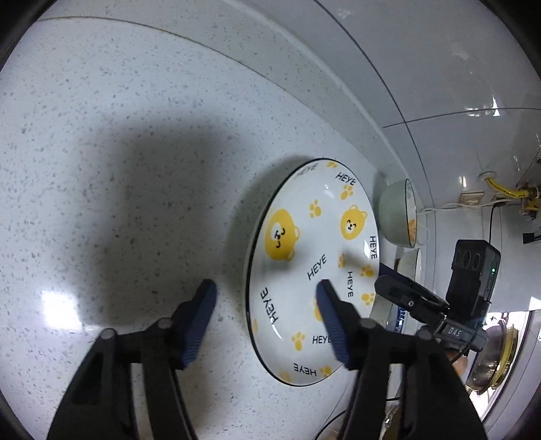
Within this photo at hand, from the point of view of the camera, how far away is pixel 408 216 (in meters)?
0.330

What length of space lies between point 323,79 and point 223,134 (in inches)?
4.63

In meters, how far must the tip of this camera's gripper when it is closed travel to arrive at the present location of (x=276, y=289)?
0.027

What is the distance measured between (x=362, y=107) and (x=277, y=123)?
11.7cm

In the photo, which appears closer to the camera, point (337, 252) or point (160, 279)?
point (160, 279)

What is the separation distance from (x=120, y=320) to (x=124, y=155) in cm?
9.0

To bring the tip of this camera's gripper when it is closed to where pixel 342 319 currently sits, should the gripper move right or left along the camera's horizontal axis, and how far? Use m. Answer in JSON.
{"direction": "right", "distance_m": 0.034}

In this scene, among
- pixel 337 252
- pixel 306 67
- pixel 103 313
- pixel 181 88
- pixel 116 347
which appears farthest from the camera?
pixel 337 252

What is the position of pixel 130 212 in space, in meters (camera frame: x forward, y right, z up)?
(0.094, -0.073, 0.008)

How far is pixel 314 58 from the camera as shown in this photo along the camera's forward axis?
137 mm

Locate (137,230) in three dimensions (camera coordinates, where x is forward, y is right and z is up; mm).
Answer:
(96, -70, -2)

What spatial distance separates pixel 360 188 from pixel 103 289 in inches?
9.33

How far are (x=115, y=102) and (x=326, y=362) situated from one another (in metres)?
0.265

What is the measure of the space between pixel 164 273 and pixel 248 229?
0.064 metres

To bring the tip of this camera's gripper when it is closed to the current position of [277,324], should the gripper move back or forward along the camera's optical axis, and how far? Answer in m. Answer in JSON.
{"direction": "forward", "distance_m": 0.020}

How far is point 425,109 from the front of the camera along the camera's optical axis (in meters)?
0.166

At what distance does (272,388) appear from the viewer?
156 millimetres

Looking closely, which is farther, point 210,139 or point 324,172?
point 324,172

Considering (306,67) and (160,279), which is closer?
(160,279)

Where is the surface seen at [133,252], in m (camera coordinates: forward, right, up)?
(0.095, -0.072, -0.013)

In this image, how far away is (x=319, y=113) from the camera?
210 mm

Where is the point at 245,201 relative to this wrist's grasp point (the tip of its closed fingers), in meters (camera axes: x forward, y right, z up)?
(0.014, -0.014, 0.053)

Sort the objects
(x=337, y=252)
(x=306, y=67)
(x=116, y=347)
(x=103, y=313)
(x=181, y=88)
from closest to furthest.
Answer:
(x=116, y=347) < (x=103, y=313) < (x=181, y=88) < (x=306, y=67) < (x=337, y=252)

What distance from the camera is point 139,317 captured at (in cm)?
9.3

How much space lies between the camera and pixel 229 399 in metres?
0.125

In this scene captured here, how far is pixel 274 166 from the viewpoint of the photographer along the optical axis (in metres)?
0.163

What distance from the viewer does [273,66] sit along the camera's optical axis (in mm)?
145
